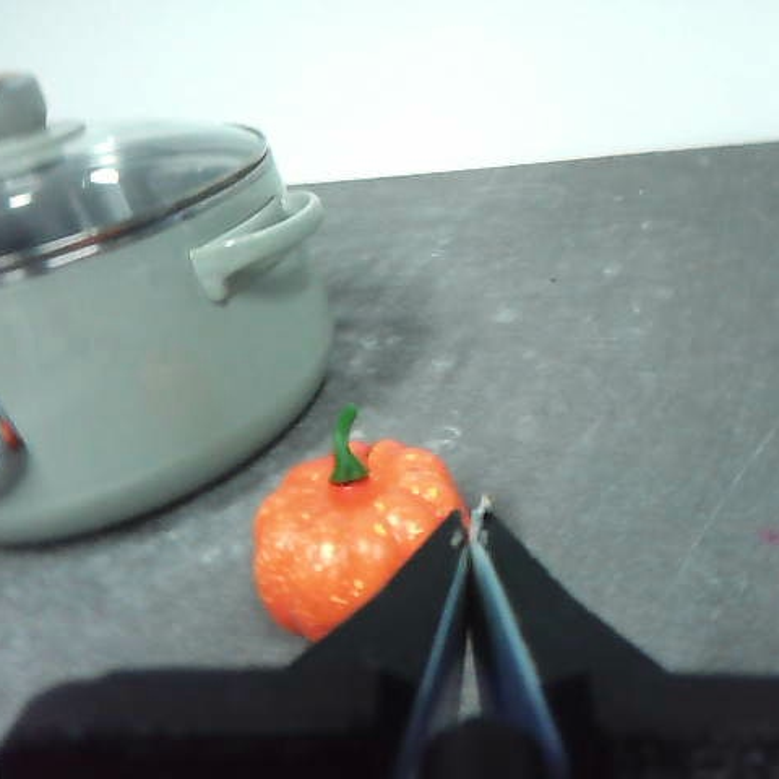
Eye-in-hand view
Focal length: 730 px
distance from fingertips to the pot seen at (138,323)	22.5 centimetres
planar fingertip move to the lid	22.1 centimetres left, then 3.4 centimetres up
jaw tips to the lid forward along the gripper's pointing direction	25.3 centimetres
